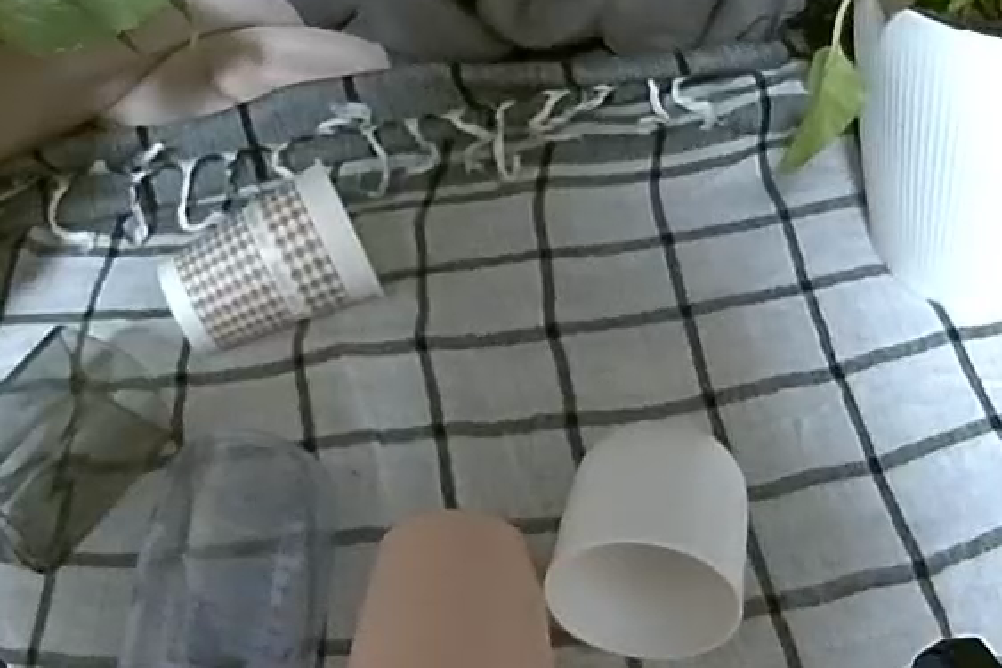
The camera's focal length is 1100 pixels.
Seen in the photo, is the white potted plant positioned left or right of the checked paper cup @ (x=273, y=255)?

right

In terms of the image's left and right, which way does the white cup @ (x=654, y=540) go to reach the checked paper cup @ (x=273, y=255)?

left

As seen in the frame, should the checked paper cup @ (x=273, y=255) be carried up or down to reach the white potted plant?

up

